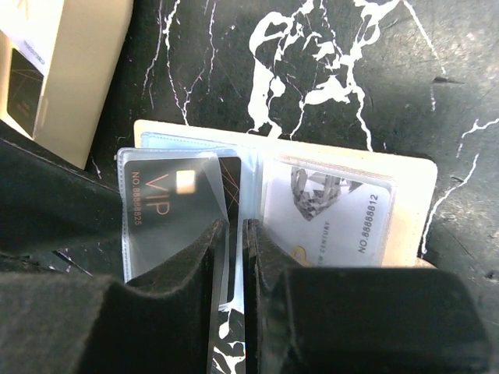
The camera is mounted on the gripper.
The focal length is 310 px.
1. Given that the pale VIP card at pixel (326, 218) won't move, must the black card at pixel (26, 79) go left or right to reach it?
right
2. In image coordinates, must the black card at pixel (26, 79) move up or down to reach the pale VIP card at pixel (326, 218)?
down
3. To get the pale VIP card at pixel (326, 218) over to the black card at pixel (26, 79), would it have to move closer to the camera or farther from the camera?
farther
